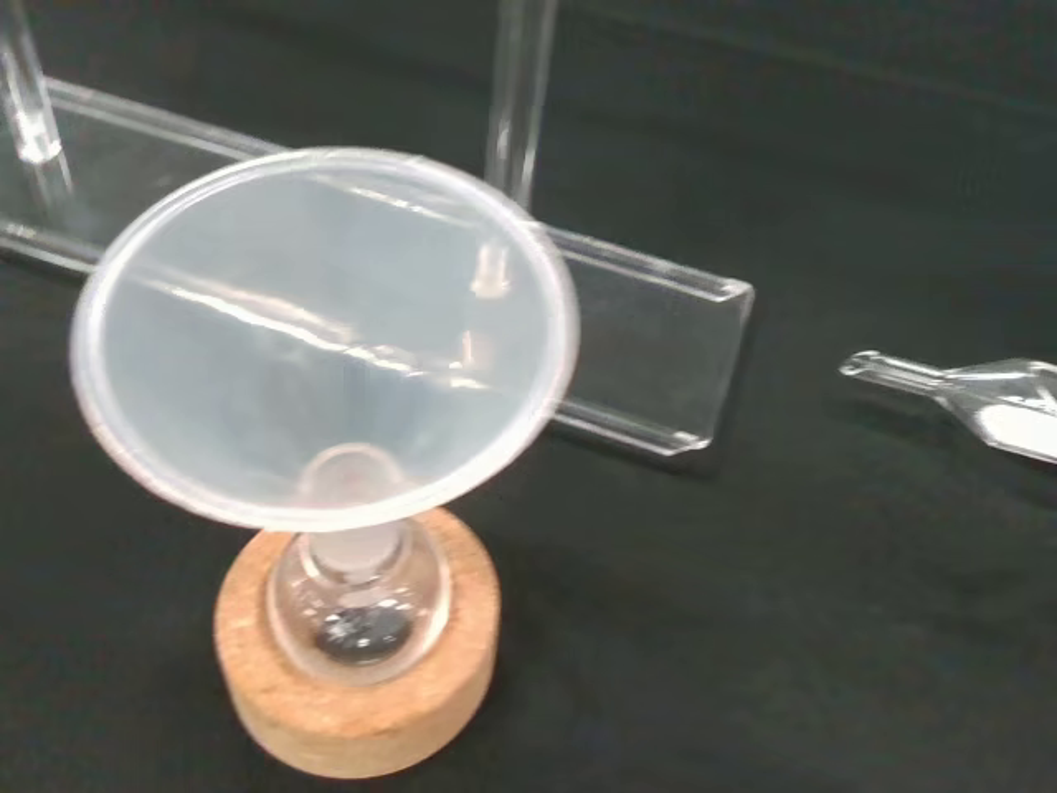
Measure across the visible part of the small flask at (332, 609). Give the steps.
Actual size ≈ 5.2 cm
Edge pixels: (267, 619), (454, 593)
Apparent size = √((454 − 267)² + (619 − 593)²) = 189 px
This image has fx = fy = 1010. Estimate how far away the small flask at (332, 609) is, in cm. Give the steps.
Depth = focal length × actual size ÷ apparent size = 1010 × 5.2 ÷ 189 = 27.8 cm
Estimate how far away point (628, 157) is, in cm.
49.3
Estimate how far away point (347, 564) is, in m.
0.268
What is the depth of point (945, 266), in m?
0.458
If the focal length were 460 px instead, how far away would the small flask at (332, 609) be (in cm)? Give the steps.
Depth = focal length × actual size ÷ apparent size = 460 × 5.2 ÷ 189 = 12.7 cm
